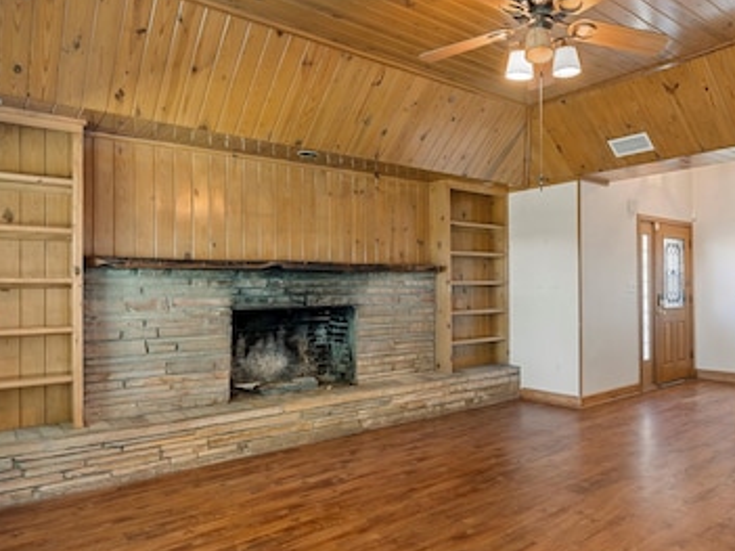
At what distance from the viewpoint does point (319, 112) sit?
15.2ft

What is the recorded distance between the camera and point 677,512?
118 inches

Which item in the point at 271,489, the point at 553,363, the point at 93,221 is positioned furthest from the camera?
the point at 553,363

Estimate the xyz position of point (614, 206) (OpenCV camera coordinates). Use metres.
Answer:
(2.78, -0.78, 6.10)

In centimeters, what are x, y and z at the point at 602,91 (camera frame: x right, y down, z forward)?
(199, -156, 464)

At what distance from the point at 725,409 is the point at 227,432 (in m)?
4.67

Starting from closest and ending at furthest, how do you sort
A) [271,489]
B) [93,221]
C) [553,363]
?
[271,489] → [93,221] → [553,363]

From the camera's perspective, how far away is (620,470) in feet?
12.3

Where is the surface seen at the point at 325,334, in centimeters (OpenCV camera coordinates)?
(-36, 58, 592)

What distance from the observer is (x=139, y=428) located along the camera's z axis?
433cm

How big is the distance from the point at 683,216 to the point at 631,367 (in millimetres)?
2371

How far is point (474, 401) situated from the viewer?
5.92 meters

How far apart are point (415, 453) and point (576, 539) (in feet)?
5.98

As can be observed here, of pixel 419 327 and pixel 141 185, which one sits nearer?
pixel 141 185

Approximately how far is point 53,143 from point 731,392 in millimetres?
6887

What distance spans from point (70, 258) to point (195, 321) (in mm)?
955

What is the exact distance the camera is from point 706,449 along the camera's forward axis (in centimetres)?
407

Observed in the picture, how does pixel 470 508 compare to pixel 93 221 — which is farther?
pixel 93 221

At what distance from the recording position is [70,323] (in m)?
4.48

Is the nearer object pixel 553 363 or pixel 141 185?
pixel 141 185

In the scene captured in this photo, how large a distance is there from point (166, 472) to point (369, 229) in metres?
2.73

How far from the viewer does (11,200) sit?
442 cm

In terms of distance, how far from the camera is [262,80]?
14.0 ft
